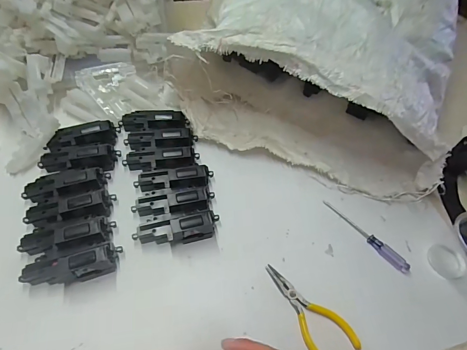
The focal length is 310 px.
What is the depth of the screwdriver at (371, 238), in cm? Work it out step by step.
Edge pixels: (324, 200), (408, 272)
True span parallel to the image plane ~ 14.6 cm
Apparent span = sqrt((408 - 324)**2 + (272 - 200)**2) = 111 px
Distance from the camera = focal length * true span / apparent span = 310 * 14.6 / 111 = 40.8 cm
